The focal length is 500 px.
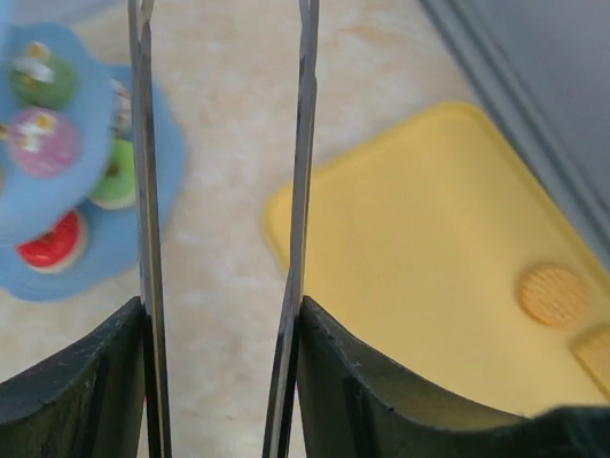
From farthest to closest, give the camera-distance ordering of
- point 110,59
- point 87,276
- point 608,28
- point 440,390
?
point 110,59
point 87,276
point 608,28
point 440,390

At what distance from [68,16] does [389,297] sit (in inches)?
18.37

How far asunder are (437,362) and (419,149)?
0.186 meters

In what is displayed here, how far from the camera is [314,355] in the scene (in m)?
0.112

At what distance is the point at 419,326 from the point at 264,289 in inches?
5.26

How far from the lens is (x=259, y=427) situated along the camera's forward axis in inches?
16.18

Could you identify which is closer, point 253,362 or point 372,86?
point 253,362

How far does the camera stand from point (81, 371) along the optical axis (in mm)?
82

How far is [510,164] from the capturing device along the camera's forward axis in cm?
45.7

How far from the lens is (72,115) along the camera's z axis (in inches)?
14.90

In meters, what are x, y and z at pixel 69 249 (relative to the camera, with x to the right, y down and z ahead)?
(-0.218, 0.019, 0.433)

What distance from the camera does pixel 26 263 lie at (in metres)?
0.435

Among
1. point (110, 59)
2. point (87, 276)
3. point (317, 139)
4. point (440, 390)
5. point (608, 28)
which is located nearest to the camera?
point (440, 390)

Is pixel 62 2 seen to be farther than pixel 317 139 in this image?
Yes

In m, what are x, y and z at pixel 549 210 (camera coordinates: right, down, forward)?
(0.201, -0.015, 0.442)

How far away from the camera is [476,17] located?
20.36 inches

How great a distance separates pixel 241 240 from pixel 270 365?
0.377 feet

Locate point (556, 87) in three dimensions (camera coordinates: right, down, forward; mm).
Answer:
(219, -124, 470)

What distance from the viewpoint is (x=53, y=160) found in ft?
1.182

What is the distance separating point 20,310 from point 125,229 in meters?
0.132

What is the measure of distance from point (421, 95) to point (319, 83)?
3.82 inches

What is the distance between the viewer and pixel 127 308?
125mm
